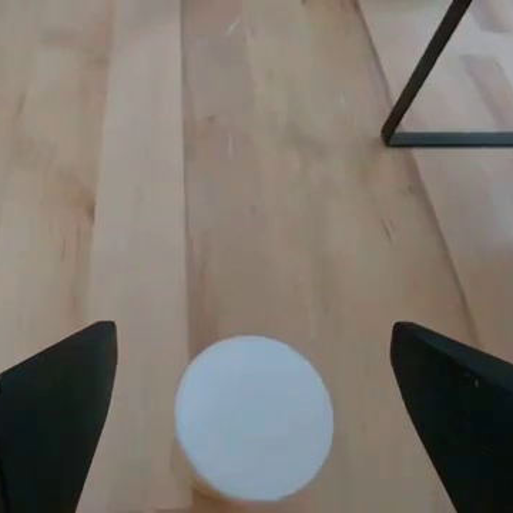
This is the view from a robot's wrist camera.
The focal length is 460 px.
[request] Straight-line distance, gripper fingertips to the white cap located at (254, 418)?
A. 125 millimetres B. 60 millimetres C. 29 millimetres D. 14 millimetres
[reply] C
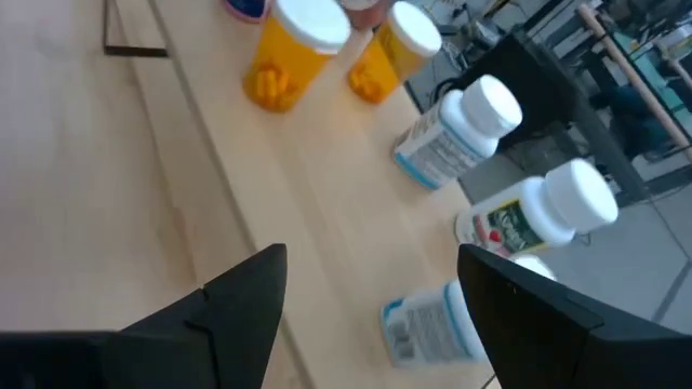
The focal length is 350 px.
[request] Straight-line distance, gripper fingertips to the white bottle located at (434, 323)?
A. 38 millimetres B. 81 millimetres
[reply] B
